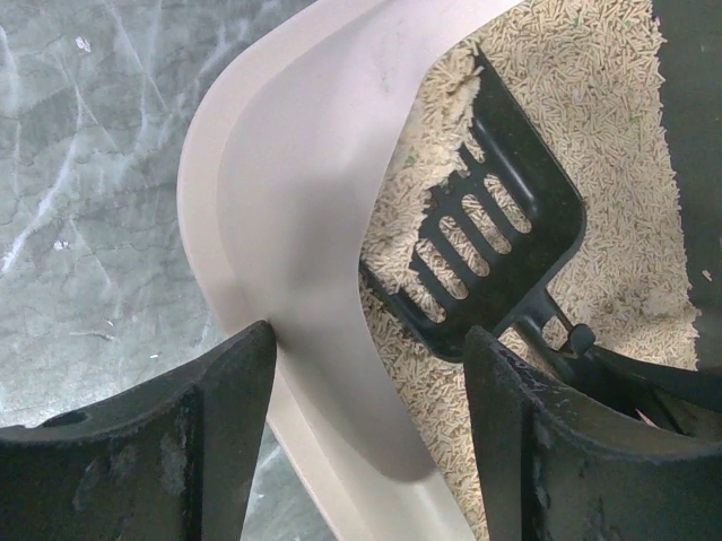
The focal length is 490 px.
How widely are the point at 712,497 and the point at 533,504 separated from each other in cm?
4.2

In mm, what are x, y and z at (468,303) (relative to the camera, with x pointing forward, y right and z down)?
(233, 52, 16)

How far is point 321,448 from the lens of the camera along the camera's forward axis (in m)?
0.182

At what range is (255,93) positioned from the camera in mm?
158

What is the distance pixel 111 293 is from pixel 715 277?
12.95 inches

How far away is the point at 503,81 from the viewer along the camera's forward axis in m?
0.219

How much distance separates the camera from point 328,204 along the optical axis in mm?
104

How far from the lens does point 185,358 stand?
0.684 ft

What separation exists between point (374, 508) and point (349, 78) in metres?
0.149

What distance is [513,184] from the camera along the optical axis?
0.236 metres

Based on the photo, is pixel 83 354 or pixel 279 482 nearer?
pixel 83 354

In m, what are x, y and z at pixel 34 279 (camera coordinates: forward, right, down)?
(0.181, -0.117, 0.003)

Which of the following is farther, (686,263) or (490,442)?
(686,263)

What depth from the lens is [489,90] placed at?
218mm

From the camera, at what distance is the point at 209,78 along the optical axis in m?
0.187

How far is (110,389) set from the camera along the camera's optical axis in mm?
199

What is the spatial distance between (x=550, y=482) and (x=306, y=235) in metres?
0.069

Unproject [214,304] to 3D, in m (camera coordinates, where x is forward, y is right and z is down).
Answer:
(0.168, -0.049, 0.011)

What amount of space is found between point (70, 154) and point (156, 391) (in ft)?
0.405

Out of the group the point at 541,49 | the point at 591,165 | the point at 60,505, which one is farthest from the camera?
the point at 591,165

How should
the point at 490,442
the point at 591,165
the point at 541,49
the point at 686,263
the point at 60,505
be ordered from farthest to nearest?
1. the point at 686,263
2. the point at 591,165
3. the point at 541,49
4. the point at 490,442
5. the point at 60,505

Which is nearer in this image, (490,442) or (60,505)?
(60,505)

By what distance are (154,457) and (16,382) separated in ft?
0.489
